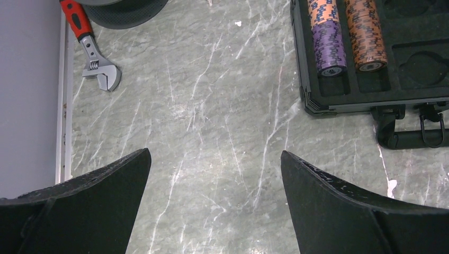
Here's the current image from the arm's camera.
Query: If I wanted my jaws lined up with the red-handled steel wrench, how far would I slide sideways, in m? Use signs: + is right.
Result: -0.219
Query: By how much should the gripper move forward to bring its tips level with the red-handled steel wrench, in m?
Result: 0.258
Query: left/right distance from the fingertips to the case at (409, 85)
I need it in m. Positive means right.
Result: +0.259
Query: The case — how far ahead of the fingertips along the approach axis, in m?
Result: 0.163
